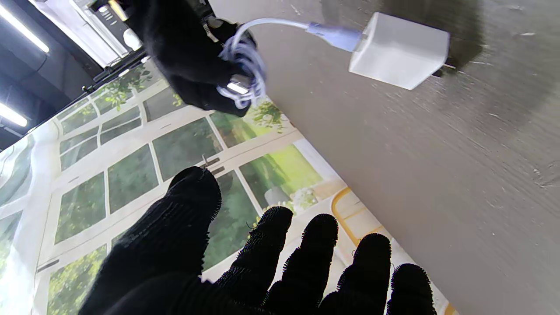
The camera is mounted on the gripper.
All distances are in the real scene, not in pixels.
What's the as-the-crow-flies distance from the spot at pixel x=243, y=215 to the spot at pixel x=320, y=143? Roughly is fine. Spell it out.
twenty-five centimetres
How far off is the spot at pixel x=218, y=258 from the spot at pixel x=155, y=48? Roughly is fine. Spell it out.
forty-six centimetres
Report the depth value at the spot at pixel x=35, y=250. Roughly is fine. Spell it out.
sixty-four centimetres
